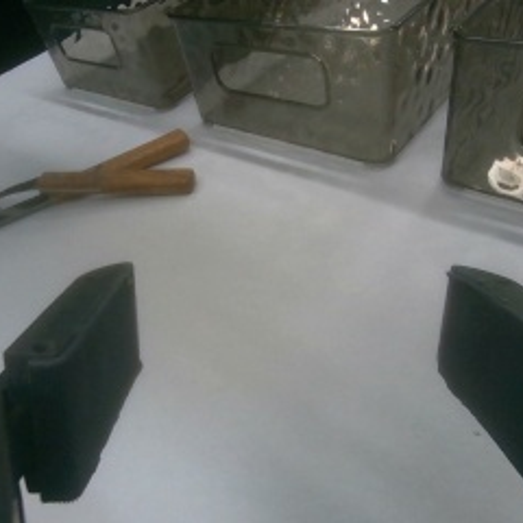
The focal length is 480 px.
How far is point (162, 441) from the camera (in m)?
0.178
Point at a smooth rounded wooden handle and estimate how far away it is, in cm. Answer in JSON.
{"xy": [142, 181], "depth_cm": 28.5}
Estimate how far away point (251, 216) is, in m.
0.261
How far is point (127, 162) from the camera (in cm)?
30.9
